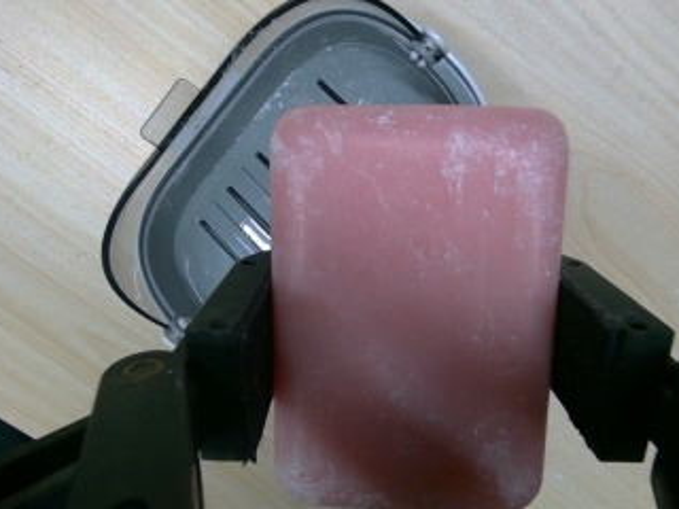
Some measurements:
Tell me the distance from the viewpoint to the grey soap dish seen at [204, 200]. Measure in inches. 6.6 inches
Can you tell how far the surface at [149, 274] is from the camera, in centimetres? 16.4 centimetres
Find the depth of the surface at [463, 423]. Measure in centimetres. 7.7 centimetres
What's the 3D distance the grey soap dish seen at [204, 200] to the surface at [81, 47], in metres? 0.087 metres
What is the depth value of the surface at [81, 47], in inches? 7.4 inches
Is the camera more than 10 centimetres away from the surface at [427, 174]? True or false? False
